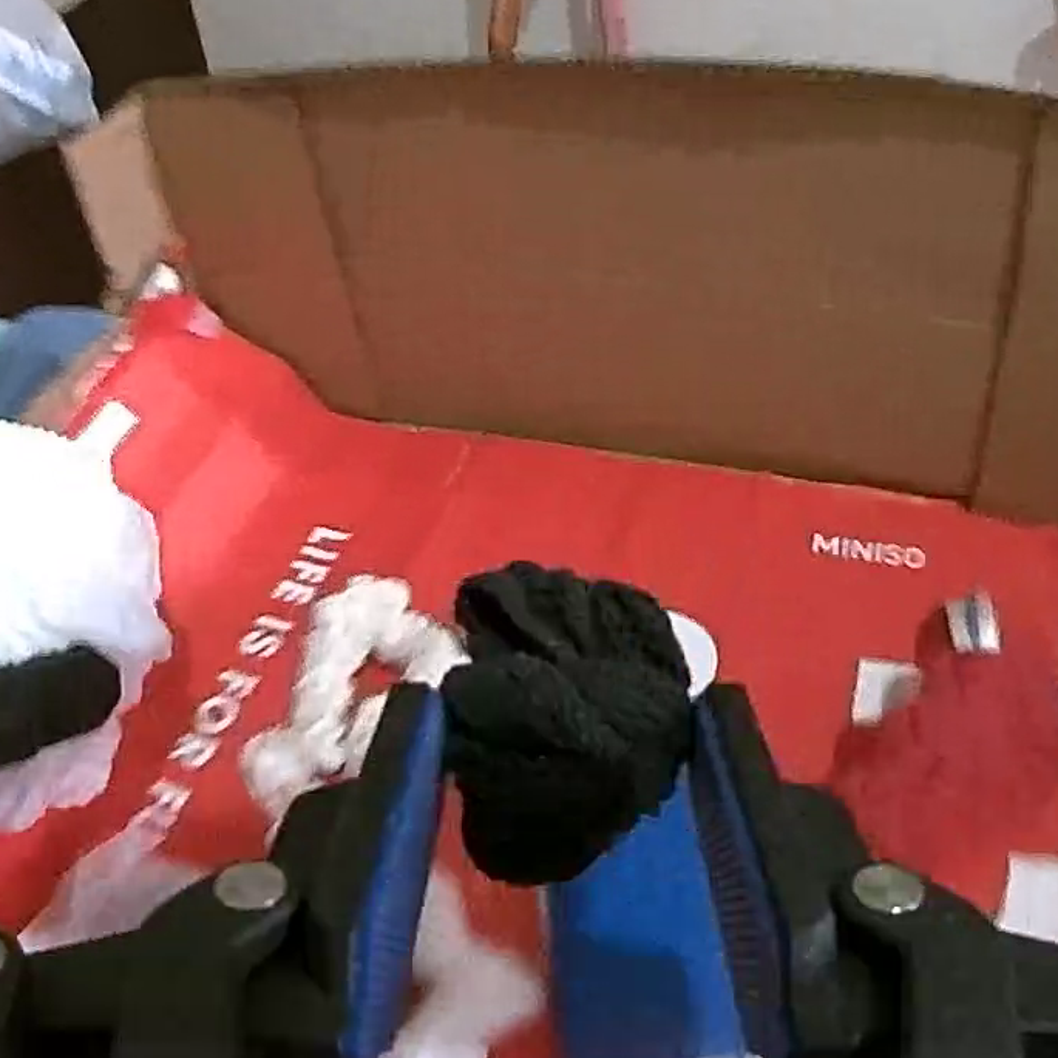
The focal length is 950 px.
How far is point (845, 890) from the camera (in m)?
0.074
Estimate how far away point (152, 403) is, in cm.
31.1
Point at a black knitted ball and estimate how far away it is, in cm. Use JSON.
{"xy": [569, 728], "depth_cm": 10.8}
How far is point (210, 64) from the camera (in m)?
1.440
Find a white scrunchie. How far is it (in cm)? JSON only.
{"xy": [337, 675], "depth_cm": 23.2}
